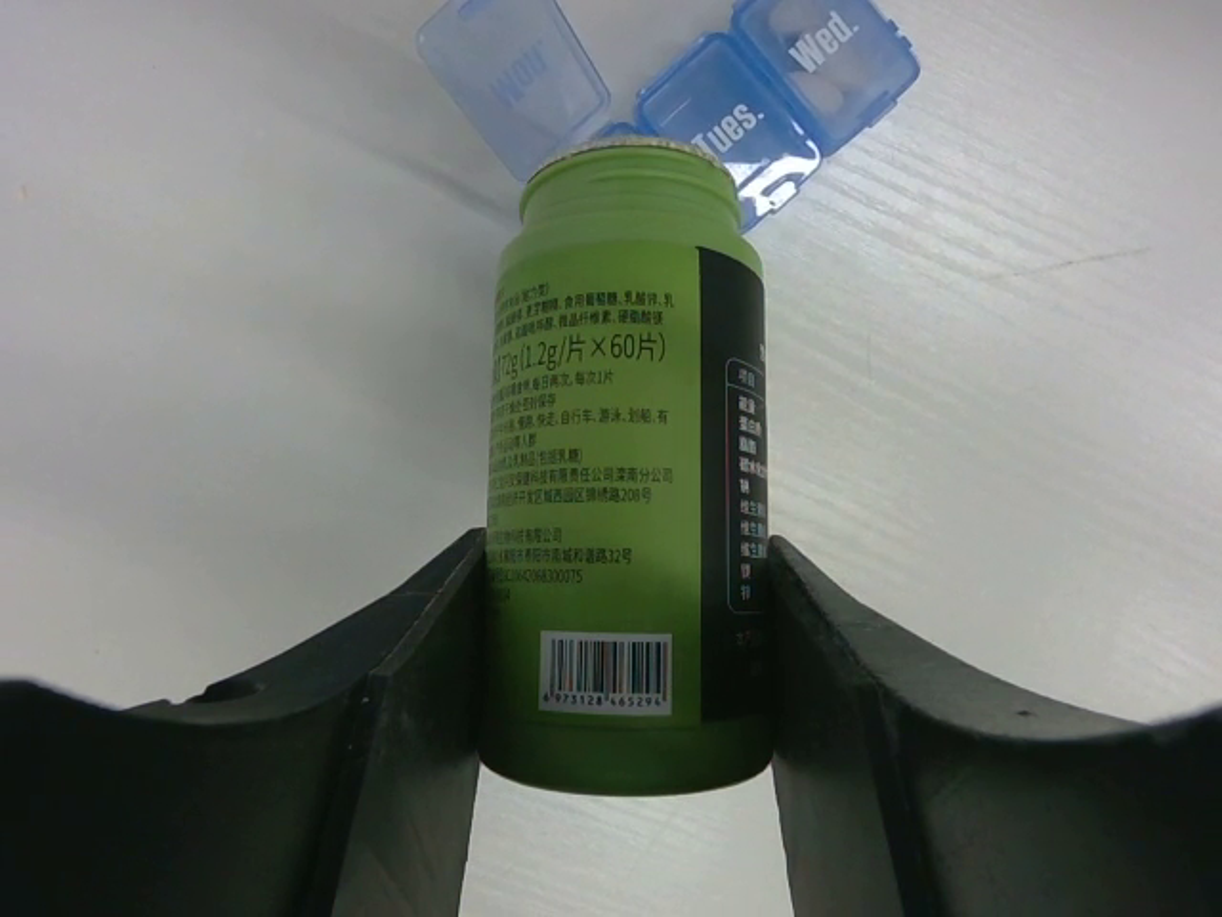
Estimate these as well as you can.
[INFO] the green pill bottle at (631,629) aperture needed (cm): 4
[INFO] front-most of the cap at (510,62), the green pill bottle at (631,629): green pill bottle
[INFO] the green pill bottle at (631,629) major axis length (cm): 10
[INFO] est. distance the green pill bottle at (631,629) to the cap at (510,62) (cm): 12
